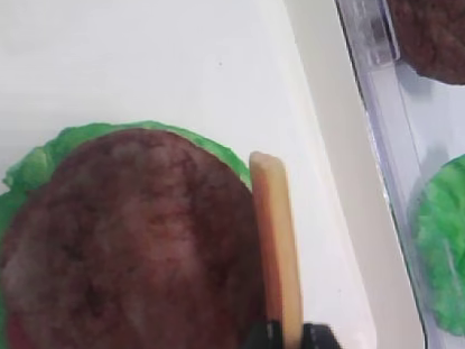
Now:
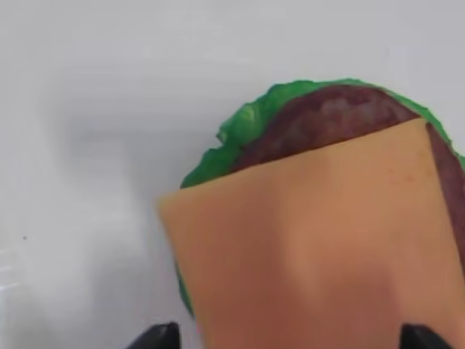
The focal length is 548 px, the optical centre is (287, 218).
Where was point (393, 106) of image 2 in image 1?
[189, 148]
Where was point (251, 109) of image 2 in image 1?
[43, 152]
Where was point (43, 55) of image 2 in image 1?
out of view
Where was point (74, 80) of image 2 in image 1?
out of view
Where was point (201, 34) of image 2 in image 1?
out of view
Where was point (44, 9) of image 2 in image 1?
out of view
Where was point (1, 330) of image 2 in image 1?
out of view
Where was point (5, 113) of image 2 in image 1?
out of view
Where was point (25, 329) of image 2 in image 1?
out of view
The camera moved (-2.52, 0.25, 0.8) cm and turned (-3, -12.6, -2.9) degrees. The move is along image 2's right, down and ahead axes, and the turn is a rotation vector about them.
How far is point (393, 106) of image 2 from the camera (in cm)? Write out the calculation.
Same point in image 1: (189, 148)
Lens distortion: small
Corrected for the turn = (189, 148) rotated by (3, 12.6, 2.9) degrees = (315, 118)
Shift in x = 315 - 393 = -78 px
Pixels from centre = 315 - 287 = 28 px
Depth = (focal length · move right - pixels from centre · move ahead) / shift = (548 · (-2.52) - 28 · 0.8) / (-78) = (-1380.96 - 22.4) / (-78) = -1403.36 / (-78) = 18.0 cm
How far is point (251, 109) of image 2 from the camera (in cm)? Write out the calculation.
Same point in image 1: (43, 152)
Lens distortion: small
Corrected for the turn = (43, 152) rotated by (3, 12.6, 2.9) degrees = (179, 119)
Shift in x = 179 - 251 = -72 px
Pixels from centre = 179 - 287 = -108 px
Depth = (focal length · move right - pixels from centre · move ahead) / shift = (548 · (-2.52) - (-108) · 0.8) / (-72) = (-1380.96 - (-86.4)) / (-72) = -1294.56 / (-72) = 18.0 cm
